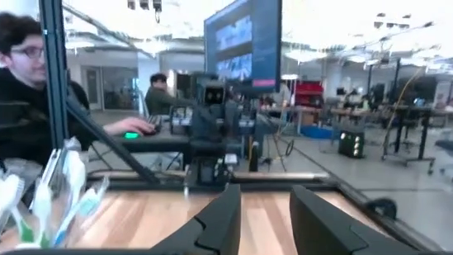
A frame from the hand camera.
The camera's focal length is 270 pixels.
| the toothbrush at [43, 193] distance (gripper tips) | 24.5 centimeters |
